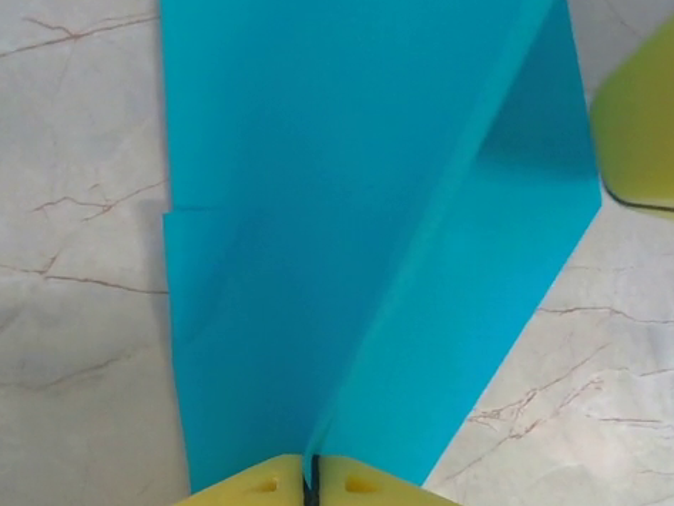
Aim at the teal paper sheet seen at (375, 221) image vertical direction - up
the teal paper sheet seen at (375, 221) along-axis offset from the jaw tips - 3 cm
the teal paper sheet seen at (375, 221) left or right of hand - right
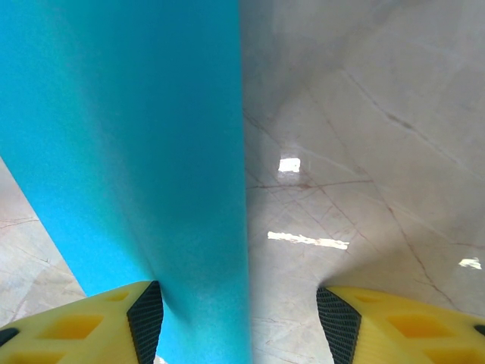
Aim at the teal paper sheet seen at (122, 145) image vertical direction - up
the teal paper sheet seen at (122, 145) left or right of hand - left
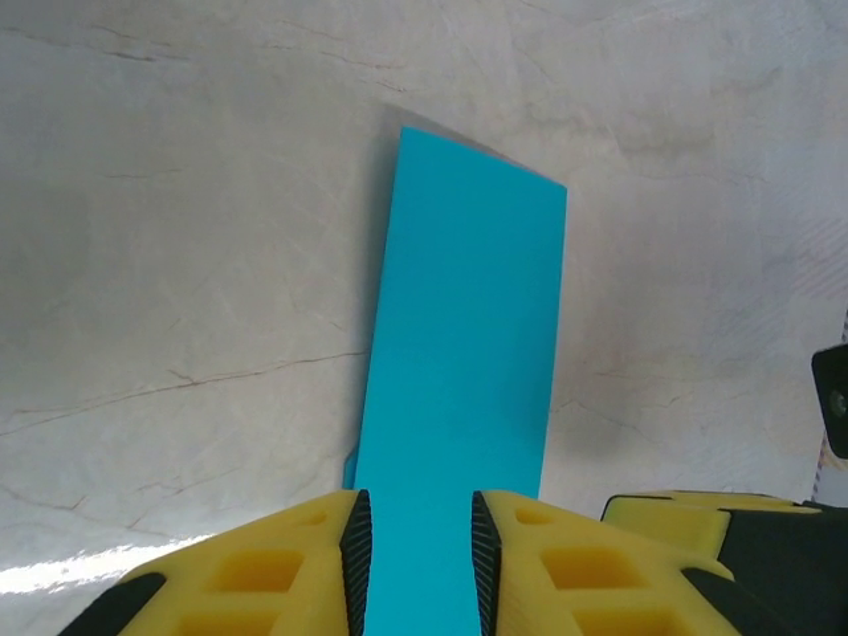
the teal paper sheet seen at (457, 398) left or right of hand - right
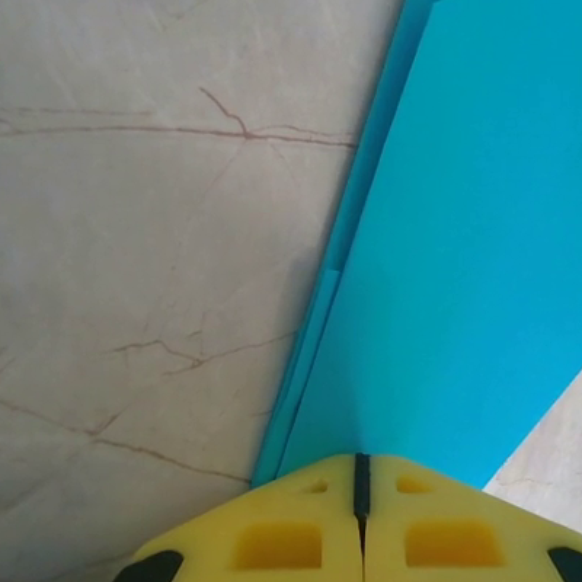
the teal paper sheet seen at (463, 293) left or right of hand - right
